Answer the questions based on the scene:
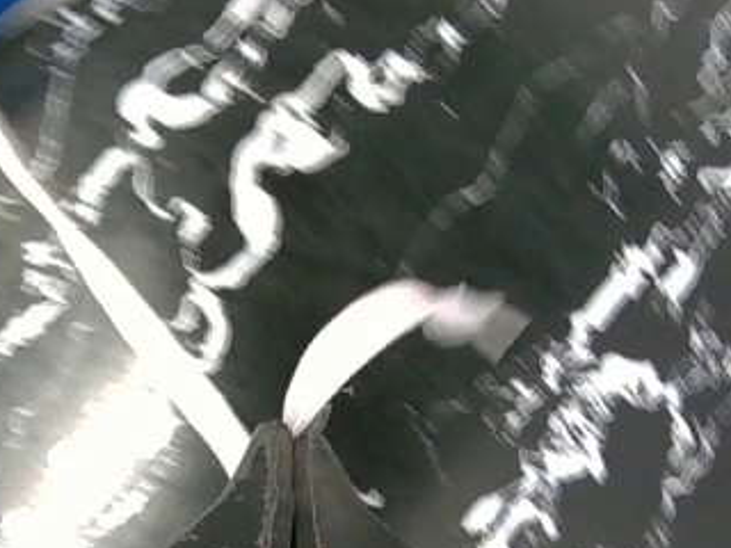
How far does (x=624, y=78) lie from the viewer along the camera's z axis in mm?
311

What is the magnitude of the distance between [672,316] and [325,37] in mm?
151

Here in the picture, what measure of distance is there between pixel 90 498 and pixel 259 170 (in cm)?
12.1

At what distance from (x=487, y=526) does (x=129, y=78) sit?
19.1cm

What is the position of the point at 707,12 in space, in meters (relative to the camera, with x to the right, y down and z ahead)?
(0.115, -0.088, 0.316)

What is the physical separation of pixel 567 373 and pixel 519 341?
20 mm

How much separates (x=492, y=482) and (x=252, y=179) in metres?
0.131

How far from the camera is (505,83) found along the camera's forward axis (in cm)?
30.4

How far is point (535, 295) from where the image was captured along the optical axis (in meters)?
0.307

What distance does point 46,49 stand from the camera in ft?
0.917

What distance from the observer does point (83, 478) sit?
0.930 ft

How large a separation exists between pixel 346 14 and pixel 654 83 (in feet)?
0.351

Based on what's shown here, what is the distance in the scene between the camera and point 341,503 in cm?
10.4

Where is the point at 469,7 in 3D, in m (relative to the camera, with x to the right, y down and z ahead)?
(0.034, -0.087, 0.302)

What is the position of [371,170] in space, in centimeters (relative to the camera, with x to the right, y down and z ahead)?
(0.1, -3.4, 29.7)

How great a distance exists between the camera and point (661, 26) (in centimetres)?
31.3

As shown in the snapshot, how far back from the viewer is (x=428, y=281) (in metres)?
0.301

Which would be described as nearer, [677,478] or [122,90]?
[122,90]

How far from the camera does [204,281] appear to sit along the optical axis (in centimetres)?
28.9

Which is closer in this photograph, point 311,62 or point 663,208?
point 311,62
